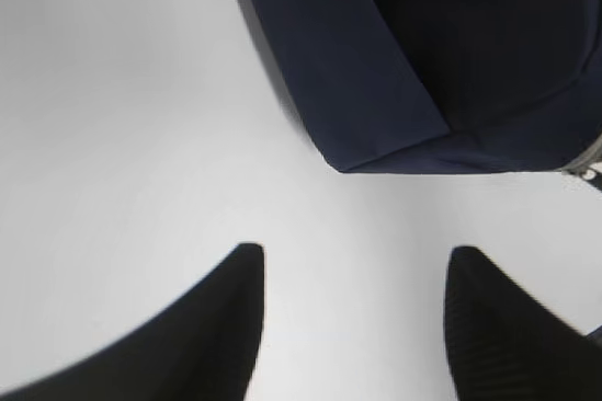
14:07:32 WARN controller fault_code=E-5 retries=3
From the tips of the fingers, how far is it to the bag seen at [483, 43]? Round it.
Answer:
Approximately 11 centimetres
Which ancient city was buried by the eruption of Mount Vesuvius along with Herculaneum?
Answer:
Pompeii was buried by the eruption in 79 AD.
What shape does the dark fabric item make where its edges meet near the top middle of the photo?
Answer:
Its edges meet in an angular, slightly blunted corner.
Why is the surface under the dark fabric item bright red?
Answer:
It isn't red; it's whitish.
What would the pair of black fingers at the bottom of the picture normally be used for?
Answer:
Gripping and picking things up
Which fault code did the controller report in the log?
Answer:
The controller reported fault code E-5.
